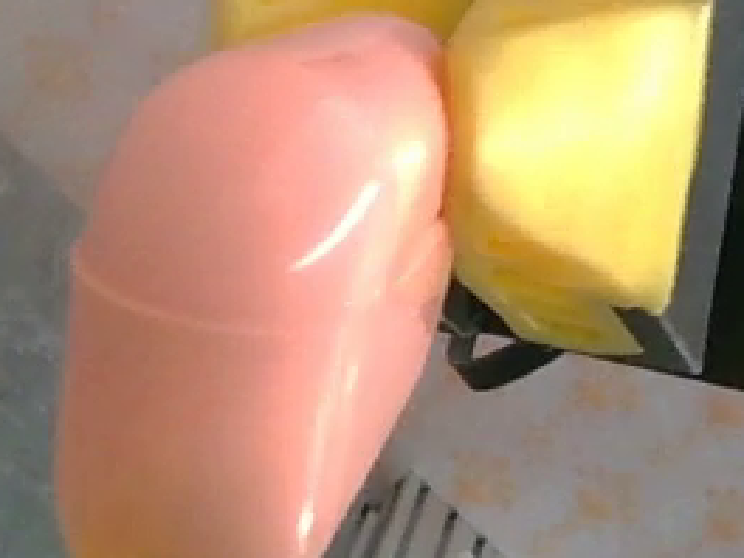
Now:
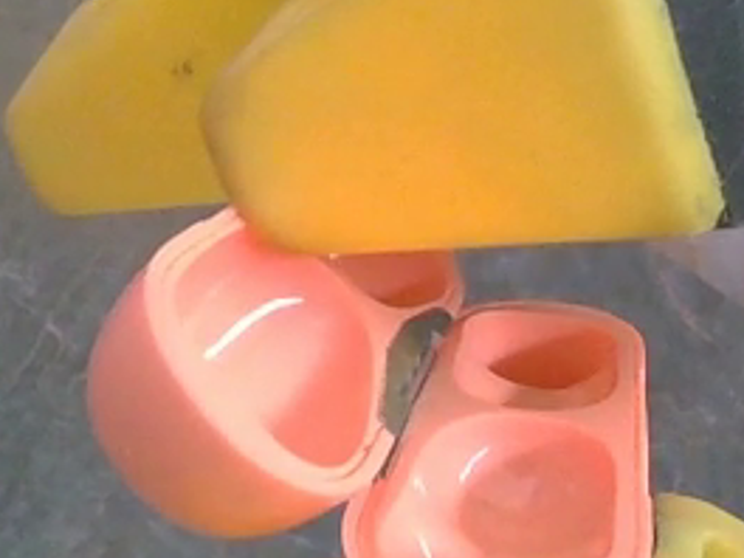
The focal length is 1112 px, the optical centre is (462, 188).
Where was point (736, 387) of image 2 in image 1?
hidden
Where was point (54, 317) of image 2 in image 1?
out of view
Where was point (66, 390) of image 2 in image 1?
out of view
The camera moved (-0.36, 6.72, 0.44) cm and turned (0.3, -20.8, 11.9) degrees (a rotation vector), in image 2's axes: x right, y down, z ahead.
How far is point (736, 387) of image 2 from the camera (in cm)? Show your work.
Same point in image 1: hidden, so can't triangulate
Depth ≈ 67.9 cm
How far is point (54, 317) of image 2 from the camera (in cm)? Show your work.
Same point in image 1: out of view, so can't triangulate
Depth ≈ 50.9 cm
